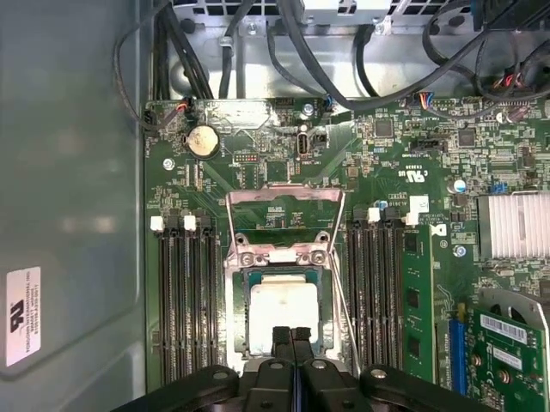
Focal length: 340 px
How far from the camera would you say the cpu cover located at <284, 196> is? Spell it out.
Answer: Two hundred twenty-nine millimetres
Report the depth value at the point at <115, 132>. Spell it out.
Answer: One hundred ninety-one millimetres
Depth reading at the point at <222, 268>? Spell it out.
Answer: Two hundred twenty-five millimetres
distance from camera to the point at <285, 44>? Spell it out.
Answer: Two hundred forty-eight millimetres
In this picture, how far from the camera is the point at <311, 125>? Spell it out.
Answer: Two hundred thirty-two millimetres
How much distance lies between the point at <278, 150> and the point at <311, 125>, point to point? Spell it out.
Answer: Twenty-eight millimetres
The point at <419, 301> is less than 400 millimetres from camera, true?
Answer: Yes
